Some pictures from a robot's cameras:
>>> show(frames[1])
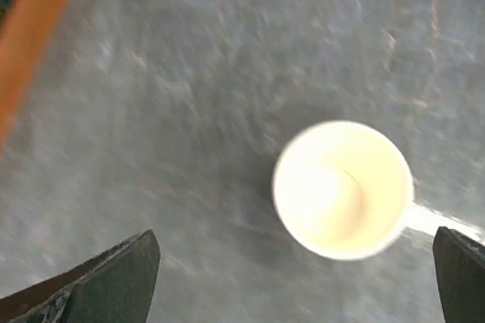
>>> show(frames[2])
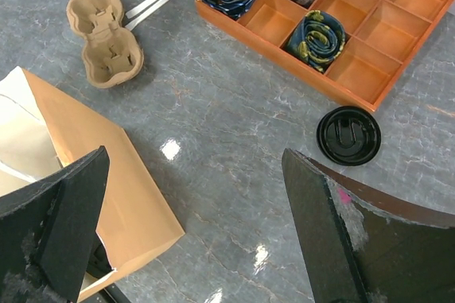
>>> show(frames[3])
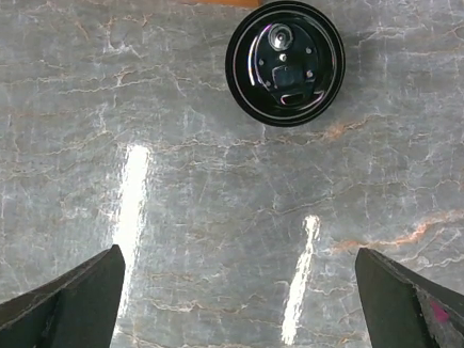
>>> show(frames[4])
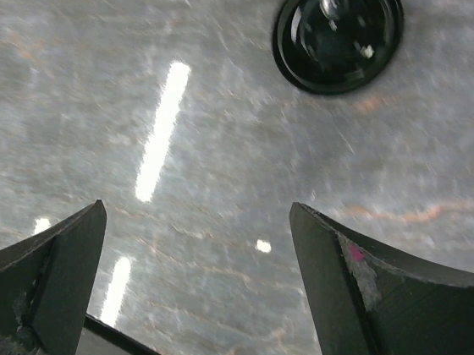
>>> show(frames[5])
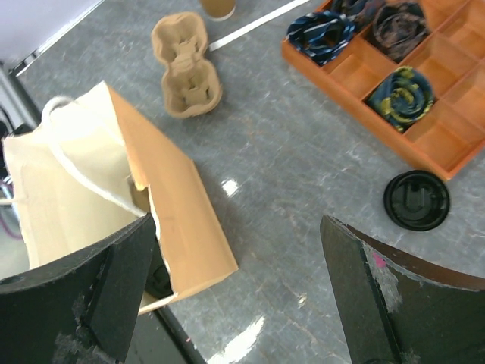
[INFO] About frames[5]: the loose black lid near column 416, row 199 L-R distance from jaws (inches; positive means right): 10.6
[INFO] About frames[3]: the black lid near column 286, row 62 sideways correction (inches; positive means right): 1.4
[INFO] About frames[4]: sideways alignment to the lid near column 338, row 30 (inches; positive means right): 4.2
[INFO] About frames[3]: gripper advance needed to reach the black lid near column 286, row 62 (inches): 8.3
